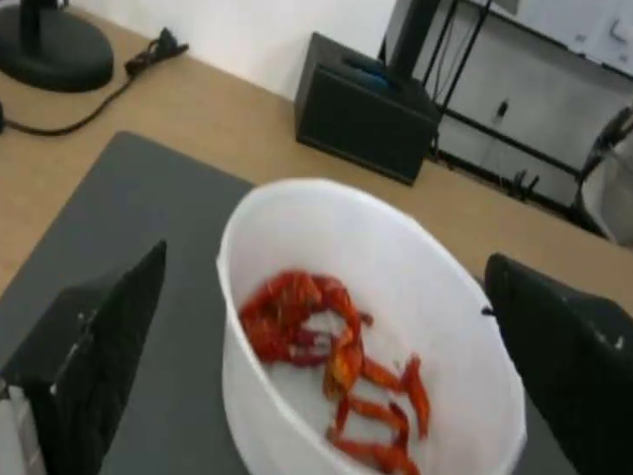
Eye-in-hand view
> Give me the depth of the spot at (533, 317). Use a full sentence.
The estimated depth of the spot at (533, 317) from the camera is 4.2 inches.
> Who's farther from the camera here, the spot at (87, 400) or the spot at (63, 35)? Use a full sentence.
Comparing how far the spot at (87, 400) and the spot at (63, 35) are from the camera, the farther is the spot at (63, 35).
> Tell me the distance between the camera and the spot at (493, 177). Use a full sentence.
The distance between the lens and the spot at (493, 177) is 127.0 inches.
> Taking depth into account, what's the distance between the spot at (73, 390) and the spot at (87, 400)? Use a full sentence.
The straight-line distance between the spot at (73, 390) and the spot at (87, 400) is 0.2 inches.
